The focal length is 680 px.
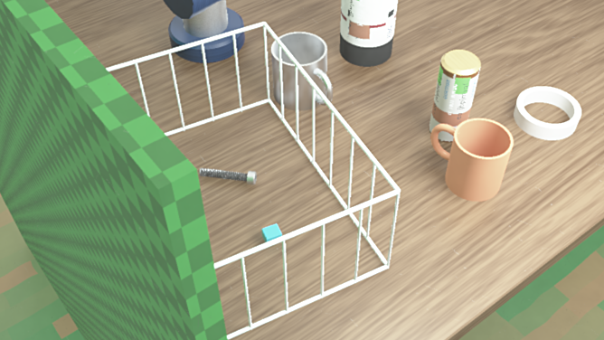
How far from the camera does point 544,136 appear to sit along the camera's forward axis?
0.989 metres

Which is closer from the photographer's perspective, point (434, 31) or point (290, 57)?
point (290, 57)

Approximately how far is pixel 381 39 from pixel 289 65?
18.3cm

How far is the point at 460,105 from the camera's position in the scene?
933 mm

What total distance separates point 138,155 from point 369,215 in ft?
1.789

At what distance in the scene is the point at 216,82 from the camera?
108.8cm

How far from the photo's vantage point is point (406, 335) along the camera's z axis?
0.779 meters

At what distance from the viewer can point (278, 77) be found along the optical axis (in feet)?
3.320

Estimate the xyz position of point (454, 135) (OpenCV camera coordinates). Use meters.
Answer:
(0.199, -0.045, 0.884)

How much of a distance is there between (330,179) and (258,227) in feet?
0.389

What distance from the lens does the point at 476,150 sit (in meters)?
0.945

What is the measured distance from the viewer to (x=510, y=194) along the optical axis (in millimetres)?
922

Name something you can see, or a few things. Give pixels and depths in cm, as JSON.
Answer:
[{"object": "mug", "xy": [316, 70], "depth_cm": 98.7}, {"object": "can", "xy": [454, 90], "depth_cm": 91.5}, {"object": "bolt", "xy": [230, 175], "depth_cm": 93.4}]

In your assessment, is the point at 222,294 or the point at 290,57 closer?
the point at 222,294

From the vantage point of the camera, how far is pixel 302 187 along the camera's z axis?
93.4 cm

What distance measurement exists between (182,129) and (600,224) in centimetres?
60.4

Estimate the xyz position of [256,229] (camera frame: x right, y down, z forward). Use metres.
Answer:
(-0.060, 0.077, 0.886)

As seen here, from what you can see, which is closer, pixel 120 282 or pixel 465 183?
pixel 120 282
